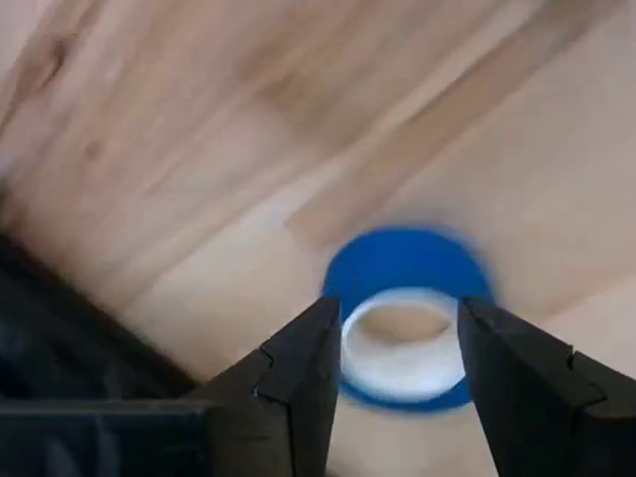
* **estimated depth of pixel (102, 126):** 13.8 cm
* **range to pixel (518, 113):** 11.7 cm
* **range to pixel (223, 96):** 12.7 cm
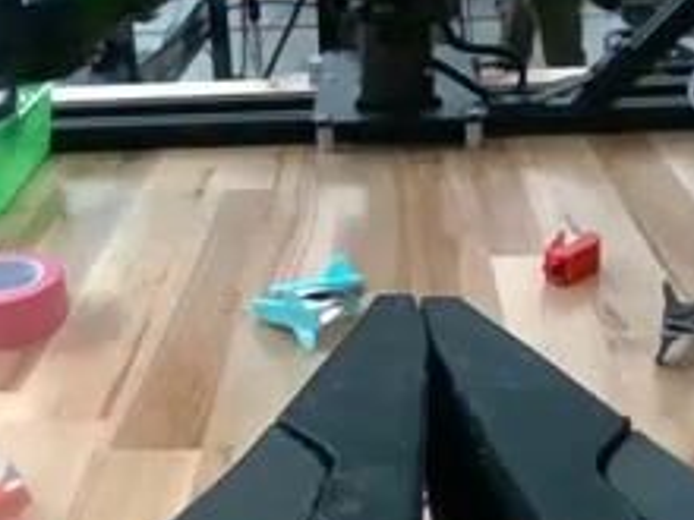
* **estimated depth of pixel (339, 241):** 61.3 cm
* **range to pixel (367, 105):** 76.5 cm
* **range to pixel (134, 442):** 42.9 cm
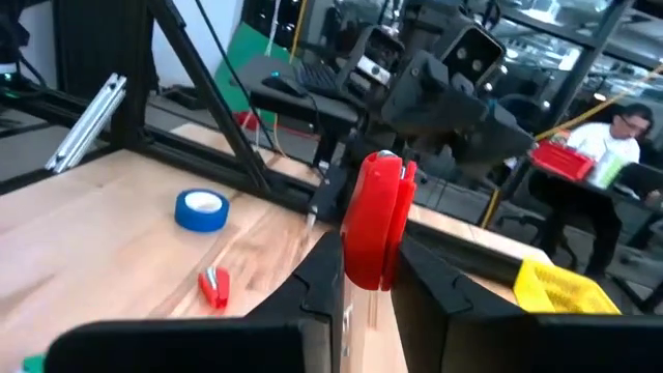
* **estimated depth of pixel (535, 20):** 310.2 cm
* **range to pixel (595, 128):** 203.4 cm
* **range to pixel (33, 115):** 51.9 cm
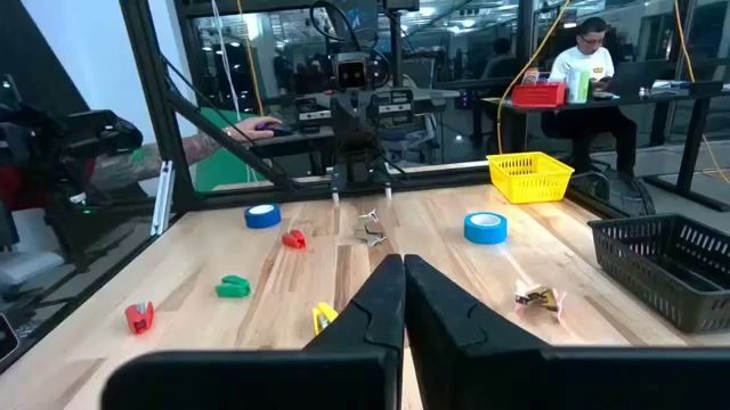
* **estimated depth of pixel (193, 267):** 52.1 cm
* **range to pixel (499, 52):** 338.8 cm
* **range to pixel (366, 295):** 7.8 cm
